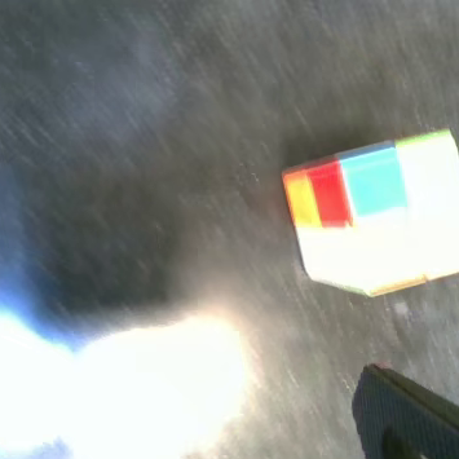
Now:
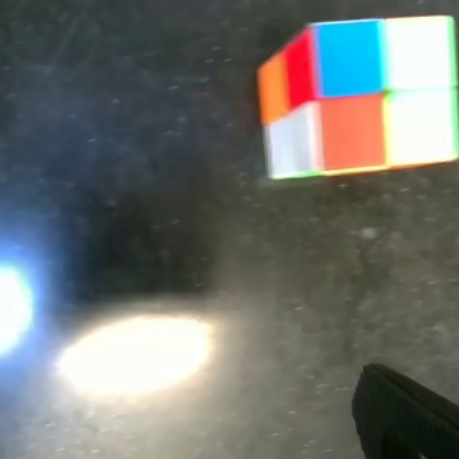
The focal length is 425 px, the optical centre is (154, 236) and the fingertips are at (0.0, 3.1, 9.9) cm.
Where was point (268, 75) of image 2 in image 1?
[297, 190]
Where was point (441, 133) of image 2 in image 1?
out of view
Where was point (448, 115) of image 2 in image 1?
out of view
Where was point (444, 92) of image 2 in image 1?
out of view
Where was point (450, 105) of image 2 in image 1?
out of view
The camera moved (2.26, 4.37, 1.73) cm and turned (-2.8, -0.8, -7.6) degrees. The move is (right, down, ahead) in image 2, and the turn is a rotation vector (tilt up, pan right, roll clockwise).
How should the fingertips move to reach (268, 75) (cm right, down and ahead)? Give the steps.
Match in image 1: (297, 190)
Lens distortion: small
Without the rotation = (297, 190) rotated by (2.8, 0.8, 7.6) degrees = (311, 189)
Parallax in y = 189 − 75 = 114 px
Pixels from centre = 189 − 236 = -47 px
Depth = (focal length × move down − pixels from centre × move ahead) / parallax = (425 × 4.37 − (-47) × 1.73) / 114 = (1857.25 − (-81.31)) / 114 = 1938.56 / 114 = 17.0 cm
Right of the camera = (x − centre x) × depth / focal length = (268 − 154) × 17.0 / 425 = 4.6 cm
Down from the camera = (y − centre y) × depth / focal length = (75 − 236) × 17.0 / 425 = -6.4 cm
Offset = (right, down, depth) − fingertips = (4.6, -6.4, 17.0) − (0.0, 3.1, 9.9) = (4.6, -9.5, 7.1) cm
Between the fingers? no
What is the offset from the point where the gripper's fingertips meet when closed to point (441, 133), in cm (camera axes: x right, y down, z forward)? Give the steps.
Match in image 1: out of view, so can't triangulate
Depth ≈ 14.4 cm
Right of the camera = (x − centre x) × depth / focal length = (441 − 154) × 14.4 / 425 = 9.7 cm
Down from the camera = (y − centre y) × depth / focal length = (133 − 236) × 14.4 / 425 = -3.5 cm
Offset = (right, down, depth) − fingertips = (9.7, -3.5, 14.4) − (0.0, 3.1, 9.9) = (9.7, -6.6, 4.5) cm
Between the fingers? no
